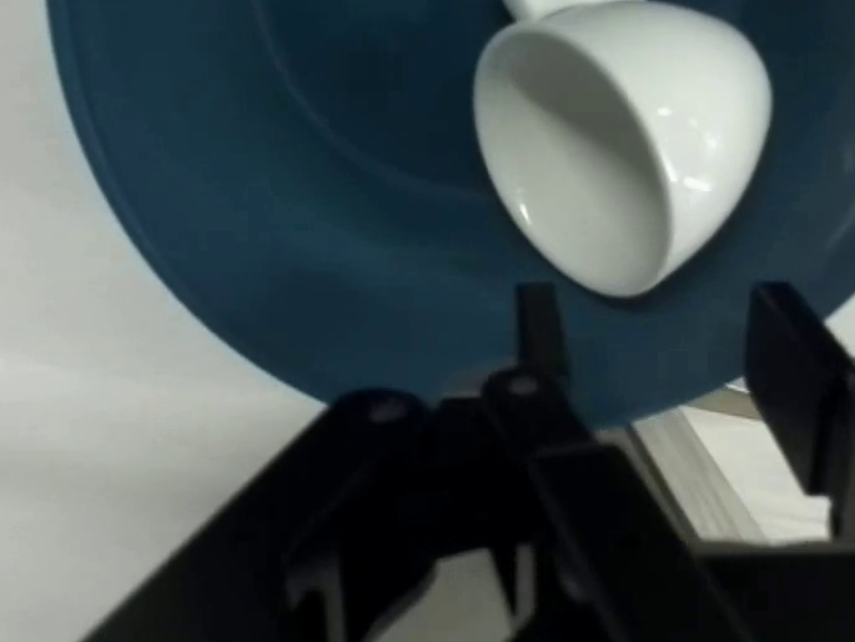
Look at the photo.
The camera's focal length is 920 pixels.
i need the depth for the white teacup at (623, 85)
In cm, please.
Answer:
Approximately 17.8 cm.
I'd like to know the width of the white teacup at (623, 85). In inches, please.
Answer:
Approximately 2.5 in.
